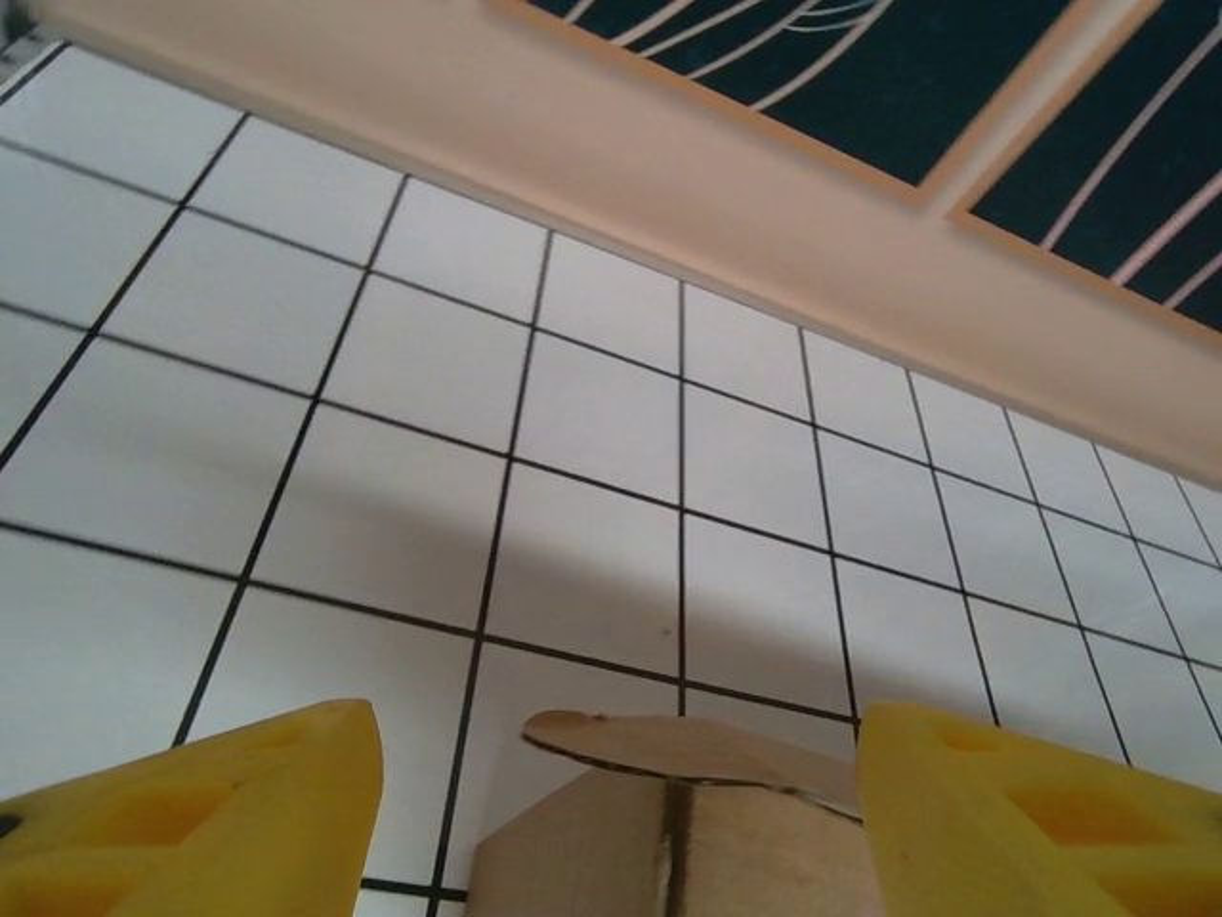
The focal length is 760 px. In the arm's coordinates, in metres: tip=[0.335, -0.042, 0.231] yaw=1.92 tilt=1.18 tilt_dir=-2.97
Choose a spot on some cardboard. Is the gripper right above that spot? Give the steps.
Cardboard: at (694, 816)
Spot straight below the gripper: below the image
Error right in the image: about 0.046 m
Error up in the image: about 0.010 m
Image right, in the arm's axes = (cos(yaw), sin(yaw)) = (cos(1.92), sin(1.92)) = (-0.342, 0.940)
Image up, in the arm's axes = (-sin(yaw), cos(yaw)) = (-0.940, -0.342)
Move = error right * image right + error up * image up = 0.046 * (-0.342, 0.940) + 0.010 * (-0.940, -0.342) = (-0.025, 0.040) m
Goal = tip + move = (0.335, -0.042) + (-0.025, 0.040) = (0.310, -0.002) m
Distance to move = sqrt((-0.025)^2 + 0.040^2) = 0.047 m
Lined up (within 0.02 m)? 0.047 >= 0.02, so no
